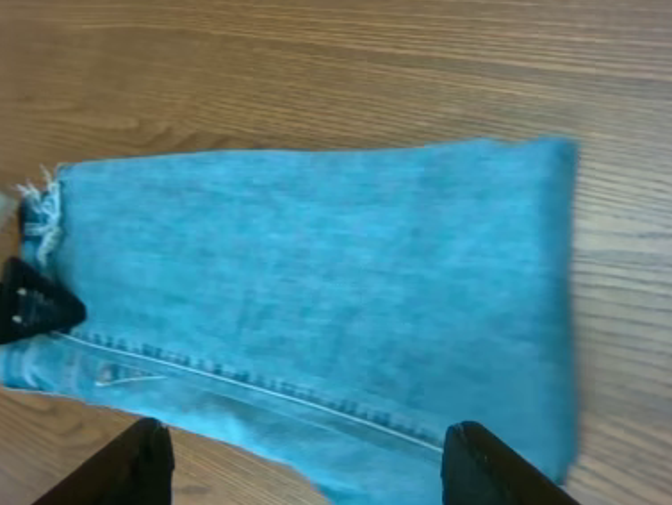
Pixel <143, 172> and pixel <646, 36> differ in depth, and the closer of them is pixel <646, 36>.
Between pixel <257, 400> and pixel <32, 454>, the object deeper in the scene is pixel <32, 454>.
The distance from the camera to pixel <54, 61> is 582 millimeters.
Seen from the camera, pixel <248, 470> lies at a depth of 460 millimeters.
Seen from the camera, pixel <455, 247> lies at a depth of 415 millimeters.
